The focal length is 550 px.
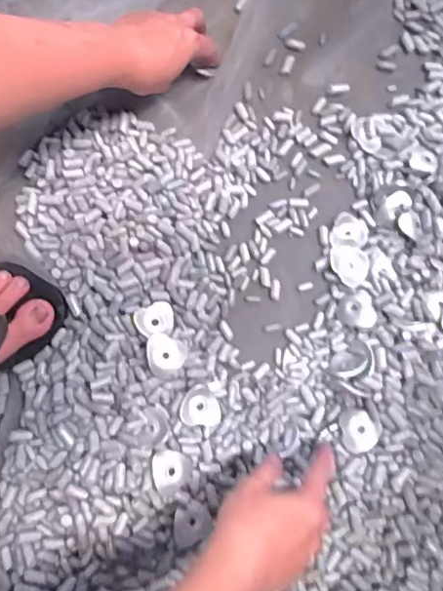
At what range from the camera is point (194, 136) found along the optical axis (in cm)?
53.2

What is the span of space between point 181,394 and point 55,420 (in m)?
0.111

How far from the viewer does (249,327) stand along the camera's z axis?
1.766 feet

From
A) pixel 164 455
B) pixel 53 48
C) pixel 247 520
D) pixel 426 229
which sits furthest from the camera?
pixel 426 229

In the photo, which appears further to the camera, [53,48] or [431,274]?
[431,274]

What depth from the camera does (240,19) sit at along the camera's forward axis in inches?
21.46

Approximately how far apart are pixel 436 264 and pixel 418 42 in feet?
0.779

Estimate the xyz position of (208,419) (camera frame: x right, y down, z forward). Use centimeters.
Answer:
(-1.2, 10.6, 49.3)

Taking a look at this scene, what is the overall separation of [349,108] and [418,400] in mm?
289

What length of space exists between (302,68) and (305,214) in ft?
0.505

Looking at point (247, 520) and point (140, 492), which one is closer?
point (247, 520)

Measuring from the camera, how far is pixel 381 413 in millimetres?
504

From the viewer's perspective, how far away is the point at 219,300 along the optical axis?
0.530 m

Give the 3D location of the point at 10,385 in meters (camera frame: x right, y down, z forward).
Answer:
(-0.190, 0.081, 0.497)

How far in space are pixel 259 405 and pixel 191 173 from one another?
0.226 meters

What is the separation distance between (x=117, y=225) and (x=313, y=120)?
0.229 metres

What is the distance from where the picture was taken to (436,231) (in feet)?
1.740

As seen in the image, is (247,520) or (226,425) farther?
(226,425)

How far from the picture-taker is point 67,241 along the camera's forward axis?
50.2cm

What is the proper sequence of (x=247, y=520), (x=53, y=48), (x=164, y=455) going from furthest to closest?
(x=164, y=455) > (x=247, y=520) > (x=53, y=48)

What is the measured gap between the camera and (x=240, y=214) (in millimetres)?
545

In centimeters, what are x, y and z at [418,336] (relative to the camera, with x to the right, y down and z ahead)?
(18.2, 3.7, 53.6)

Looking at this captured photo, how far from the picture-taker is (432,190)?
0.532 metres
